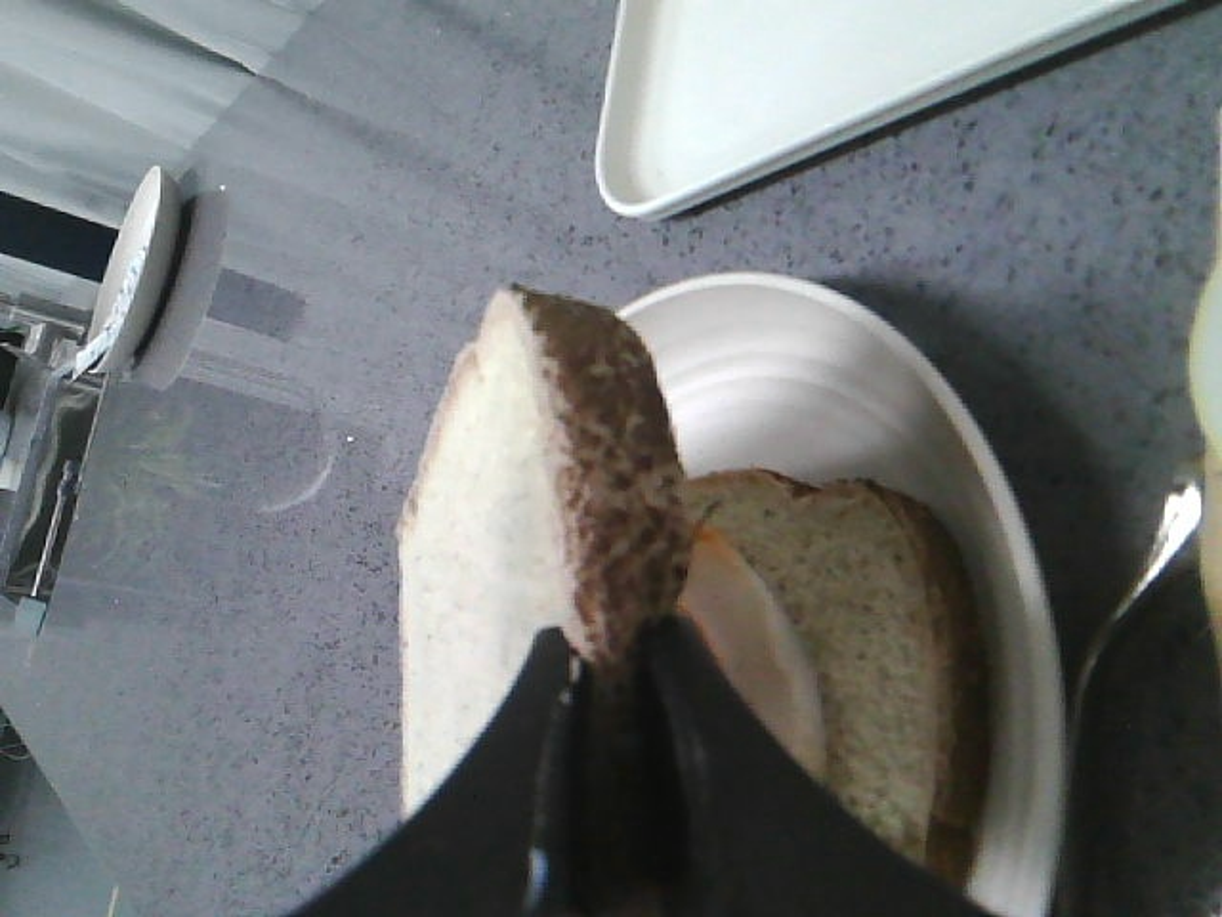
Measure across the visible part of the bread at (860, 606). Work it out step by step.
Physical size ≈ 6.6 cm
Edge pixels: (797, 482), (973, 827)
Apparent size = √((973 − 797)² + (827 − 482)²) = 387 px
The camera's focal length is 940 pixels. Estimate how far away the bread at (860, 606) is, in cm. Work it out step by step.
Depth = focal length × physical size / apparent size = 940 × 6.6 / 387 = 16.0 cm
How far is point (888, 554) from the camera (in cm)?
15.7
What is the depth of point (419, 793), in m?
0.164
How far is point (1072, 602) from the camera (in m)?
0.151
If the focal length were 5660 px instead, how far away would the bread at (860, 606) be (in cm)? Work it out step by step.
Depth = focal length × physical size / apparent size = 5660 × 6.6 / 387 = 96.5 cm
